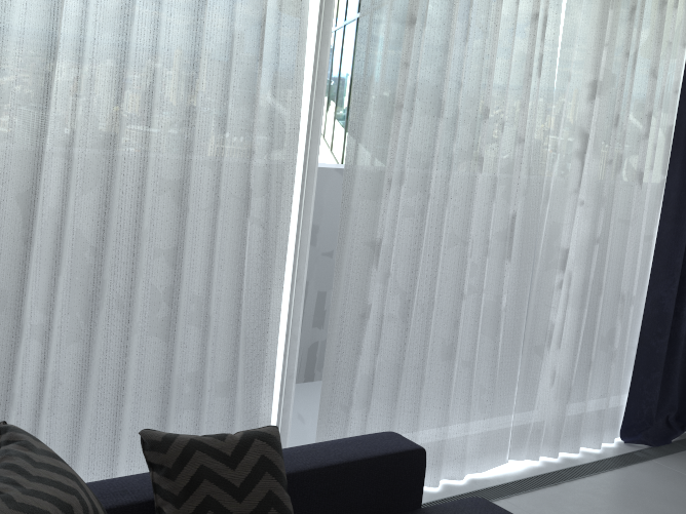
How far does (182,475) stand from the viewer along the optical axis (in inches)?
92.4

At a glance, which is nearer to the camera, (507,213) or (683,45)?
(507,213)

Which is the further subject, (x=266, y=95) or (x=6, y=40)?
(x=266, y=95)

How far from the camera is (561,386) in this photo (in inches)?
171

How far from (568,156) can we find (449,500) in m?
1.59

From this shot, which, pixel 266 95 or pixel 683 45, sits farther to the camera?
pixel 683 45

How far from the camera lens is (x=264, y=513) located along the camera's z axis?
2407 millimetres

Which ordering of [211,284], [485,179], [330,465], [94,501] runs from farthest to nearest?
[485,179], [211,284], [330,465], [94,501]

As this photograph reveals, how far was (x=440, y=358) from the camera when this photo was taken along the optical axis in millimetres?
3814

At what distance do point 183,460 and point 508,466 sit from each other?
7.44 feet

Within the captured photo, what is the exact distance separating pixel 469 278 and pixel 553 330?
57 cm

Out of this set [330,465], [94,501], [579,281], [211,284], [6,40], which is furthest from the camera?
[579,281]

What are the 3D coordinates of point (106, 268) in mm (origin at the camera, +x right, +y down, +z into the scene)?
(-742, 34, 2862)

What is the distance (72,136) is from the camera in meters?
2.71

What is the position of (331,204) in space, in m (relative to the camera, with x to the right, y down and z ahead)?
(-0.05, -0.21, 3.58)

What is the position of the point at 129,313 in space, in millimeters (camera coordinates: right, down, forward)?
(-685, 180, 2943)

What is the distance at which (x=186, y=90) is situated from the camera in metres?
2.89

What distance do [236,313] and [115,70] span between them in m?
0.93

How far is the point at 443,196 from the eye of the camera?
11.9 ft

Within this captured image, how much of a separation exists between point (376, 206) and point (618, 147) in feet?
4.94

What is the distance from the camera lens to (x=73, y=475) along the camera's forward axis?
6.90 feet

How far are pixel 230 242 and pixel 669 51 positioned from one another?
8.20 feet

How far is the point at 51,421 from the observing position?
2.91 metres
